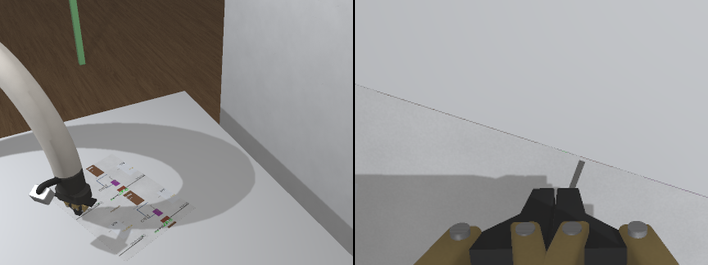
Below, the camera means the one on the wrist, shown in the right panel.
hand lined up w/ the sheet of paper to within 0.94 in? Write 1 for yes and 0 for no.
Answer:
0
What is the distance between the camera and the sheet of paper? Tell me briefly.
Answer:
Maybe 5.4 in.
